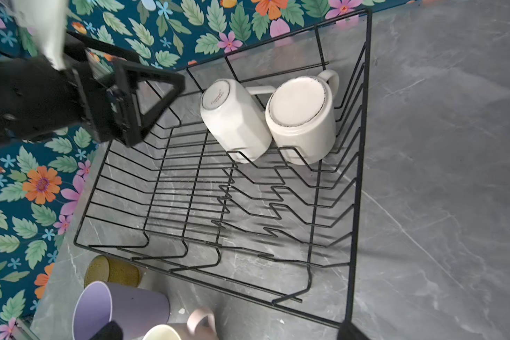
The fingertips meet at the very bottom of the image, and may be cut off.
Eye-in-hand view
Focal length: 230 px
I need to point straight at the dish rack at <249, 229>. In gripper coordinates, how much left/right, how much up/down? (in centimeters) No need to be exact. The gripper should go 4 cm right and 13 cm down.
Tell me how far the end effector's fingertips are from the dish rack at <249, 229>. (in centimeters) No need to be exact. 30 cm away.
